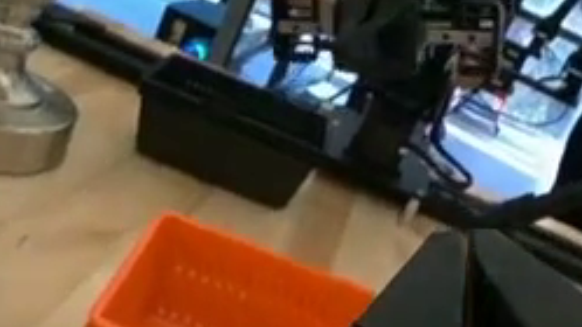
Let's figure out how wide the black basket @ <223, 129> is. In meters, please.
That'd be about 0.149 m.
Depth to the orange basket @ <216, 316>, please. In meters, please.
0.388 m, roughly.
The orange basket @ <216, 316> from the black basket @ <223, 129>, distance? In meters, please.
Best guess: 0.245 m.
